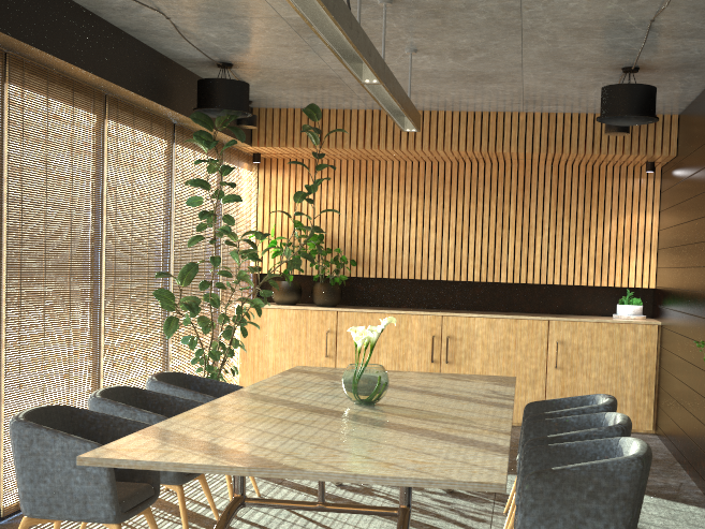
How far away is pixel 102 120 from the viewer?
772cm

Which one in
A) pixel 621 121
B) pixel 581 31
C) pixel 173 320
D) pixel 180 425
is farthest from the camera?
pixel 173 320

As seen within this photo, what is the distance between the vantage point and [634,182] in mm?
11152

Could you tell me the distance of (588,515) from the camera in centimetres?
442

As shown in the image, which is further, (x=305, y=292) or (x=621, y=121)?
(x=305, y=292)

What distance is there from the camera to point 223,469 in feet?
13.0

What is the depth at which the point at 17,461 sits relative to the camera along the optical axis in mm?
4963

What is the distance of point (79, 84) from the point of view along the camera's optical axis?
24.0 feet

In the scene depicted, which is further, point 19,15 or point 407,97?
point 407,97

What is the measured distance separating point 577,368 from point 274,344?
140 inches

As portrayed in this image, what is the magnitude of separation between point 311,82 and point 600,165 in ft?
13.1

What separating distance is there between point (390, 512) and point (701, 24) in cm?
403

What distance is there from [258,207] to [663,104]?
505 cm

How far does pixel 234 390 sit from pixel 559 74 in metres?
3.88

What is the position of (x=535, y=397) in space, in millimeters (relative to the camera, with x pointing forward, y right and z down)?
(10746, 2103, 1524)

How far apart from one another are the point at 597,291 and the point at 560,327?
3.32 feet

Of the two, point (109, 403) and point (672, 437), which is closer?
point (109, 403)

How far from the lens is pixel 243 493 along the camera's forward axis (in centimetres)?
469

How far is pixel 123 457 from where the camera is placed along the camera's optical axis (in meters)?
4.07

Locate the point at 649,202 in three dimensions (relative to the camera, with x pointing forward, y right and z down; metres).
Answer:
(11.12, 3.51, -0.74)

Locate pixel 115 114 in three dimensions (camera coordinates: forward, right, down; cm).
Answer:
(792, -191, -121)

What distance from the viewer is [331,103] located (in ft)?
33.8

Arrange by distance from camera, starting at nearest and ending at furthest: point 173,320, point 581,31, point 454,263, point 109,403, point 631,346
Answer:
point 109,403 < point 581,31 < point 173,320 < point 631,346 < point 454,263
